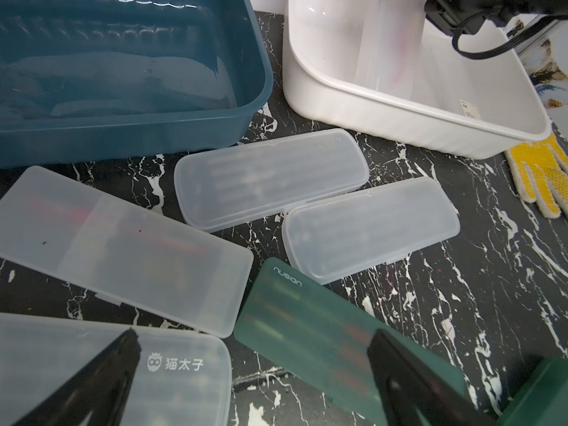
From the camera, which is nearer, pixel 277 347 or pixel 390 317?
pixel 277 347

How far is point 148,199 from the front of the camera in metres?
0.21

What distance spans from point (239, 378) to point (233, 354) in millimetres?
17

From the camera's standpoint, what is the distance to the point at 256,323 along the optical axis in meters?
0.19

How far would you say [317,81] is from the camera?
0.25m

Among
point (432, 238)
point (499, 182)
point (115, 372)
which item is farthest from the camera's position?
point (499, 182)

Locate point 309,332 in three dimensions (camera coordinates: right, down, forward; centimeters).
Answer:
(1.9, 9.1, 20.1)

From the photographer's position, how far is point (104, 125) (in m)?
0.15

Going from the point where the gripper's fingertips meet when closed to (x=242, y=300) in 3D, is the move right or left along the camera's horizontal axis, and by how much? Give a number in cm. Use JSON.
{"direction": "left", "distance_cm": 2.6}

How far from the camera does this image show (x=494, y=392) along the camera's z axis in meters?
0.26

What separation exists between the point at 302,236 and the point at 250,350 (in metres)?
0.11

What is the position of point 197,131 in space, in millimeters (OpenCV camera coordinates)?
(-76, -66, 198)

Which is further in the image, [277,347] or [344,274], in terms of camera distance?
[344,274]

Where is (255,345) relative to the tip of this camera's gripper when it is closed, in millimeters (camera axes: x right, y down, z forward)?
(-12, 48, 90)

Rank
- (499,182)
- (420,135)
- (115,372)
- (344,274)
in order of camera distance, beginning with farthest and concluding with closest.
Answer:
(499,182)
(420,135)
(344,274)
(115,372)

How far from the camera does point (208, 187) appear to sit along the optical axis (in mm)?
221

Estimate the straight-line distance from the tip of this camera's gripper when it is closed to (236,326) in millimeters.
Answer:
101

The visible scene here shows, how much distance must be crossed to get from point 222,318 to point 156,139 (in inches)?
5.83

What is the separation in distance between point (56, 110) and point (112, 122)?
11.6 centimetres

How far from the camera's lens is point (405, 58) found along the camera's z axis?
30.1 cm

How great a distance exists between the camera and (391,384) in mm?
92

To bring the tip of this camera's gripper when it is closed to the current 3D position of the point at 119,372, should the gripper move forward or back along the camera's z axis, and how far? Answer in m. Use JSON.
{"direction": "back", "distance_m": 0.022}

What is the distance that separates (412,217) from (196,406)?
270 mm

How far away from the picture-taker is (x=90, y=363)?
0.07 m

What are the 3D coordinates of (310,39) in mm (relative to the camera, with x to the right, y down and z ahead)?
(38, -242, 355)

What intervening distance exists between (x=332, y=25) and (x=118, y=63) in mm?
315

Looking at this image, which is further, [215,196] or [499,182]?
[499,182]
